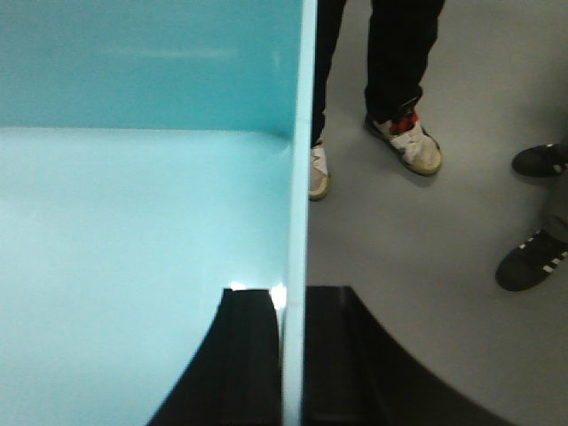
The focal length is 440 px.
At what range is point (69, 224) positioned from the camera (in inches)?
8.26

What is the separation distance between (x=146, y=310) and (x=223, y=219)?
0.053 meters

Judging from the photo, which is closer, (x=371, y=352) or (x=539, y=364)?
(x=371, y=352)

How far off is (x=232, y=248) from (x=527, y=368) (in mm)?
1143

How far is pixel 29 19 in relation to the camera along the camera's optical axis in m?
0.187

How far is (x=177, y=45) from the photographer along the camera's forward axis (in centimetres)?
19.5

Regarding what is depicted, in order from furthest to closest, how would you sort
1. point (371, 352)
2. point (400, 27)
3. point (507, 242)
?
1. point (507, 242)
2. point (400, 27)
3. point (371, 352)

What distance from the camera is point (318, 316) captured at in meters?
0.098

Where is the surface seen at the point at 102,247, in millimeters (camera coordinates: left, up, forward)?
(84, -22, 207)

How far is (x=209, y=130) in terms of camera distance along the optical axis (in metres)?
0.235

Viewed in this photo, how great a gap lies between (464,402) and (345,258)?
1.180 meters

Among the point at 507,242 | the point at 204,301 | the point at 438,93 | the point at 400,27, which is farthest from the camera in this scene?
the point at 438,93

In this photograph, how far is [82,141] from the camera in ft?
0.754

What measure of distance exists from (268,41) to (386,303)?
1062mm

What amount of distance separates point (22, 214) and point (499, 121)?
148.6 cm

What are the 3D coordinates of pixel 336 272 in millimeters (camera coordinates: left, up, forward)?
(-149, -198, 1214)

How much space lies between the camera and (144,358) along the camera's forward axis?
190 mm

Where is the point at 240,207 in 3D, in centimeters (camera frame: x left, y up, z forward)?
(2.0, -0.4, 21.7)

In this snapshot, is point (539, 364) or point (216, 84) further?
point (539, 364)

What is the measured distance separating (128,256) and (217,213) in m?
0.045

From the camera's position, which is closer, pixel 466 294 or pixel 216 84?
pixel 216 84

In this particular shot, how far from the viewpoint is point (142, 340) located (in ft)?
0.635

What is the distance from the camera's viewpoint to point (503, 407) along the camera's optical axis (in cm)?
104.8
